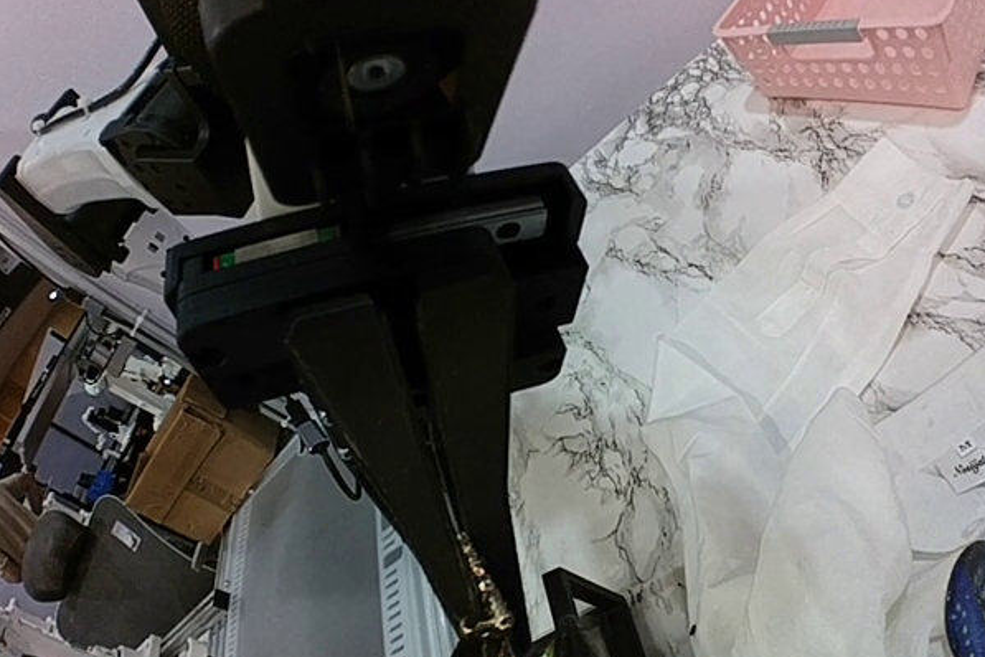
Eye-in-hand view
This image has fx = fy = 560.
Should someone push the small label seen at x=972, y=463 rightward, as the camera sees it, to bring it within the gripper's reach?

no

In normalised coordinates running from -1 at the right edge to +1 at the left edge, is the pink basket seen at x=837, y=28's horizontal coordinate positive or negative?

negative

